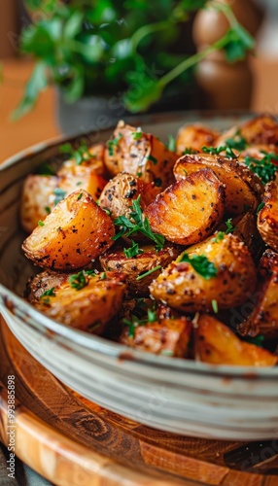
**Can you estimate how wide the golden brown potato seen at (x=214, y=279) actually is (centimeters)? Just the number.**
3.4

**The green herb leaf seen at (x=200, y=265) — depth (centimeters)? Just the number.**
49.1

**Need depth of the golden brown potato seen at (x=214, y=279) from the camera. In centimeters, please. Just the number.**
48.2

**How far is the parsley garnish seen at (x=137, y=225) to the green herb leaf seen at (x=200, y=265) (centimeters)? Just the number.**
5.9

